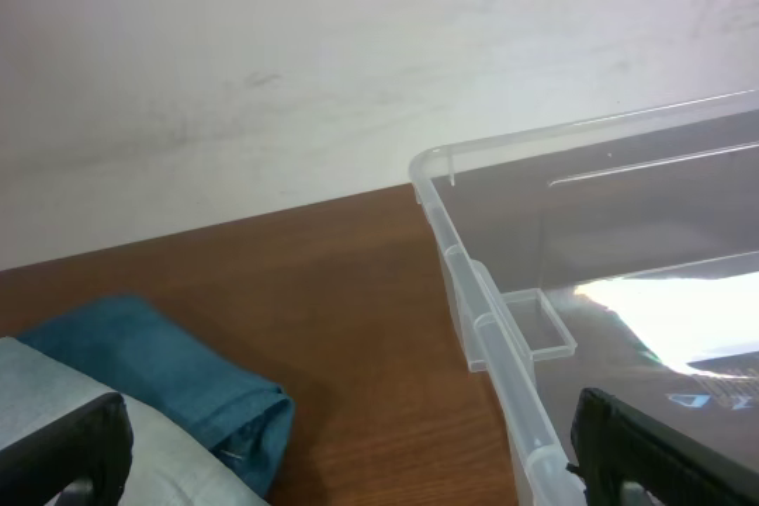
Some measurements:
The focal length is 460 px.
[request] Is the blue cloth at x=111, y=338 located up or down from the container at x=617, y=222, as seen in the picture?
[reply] Down
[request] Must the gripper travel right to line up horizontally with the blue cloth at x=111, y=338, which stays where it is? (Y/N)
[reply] N
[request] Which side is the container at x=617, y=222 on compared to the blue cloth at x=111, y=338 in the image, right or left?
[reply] Right
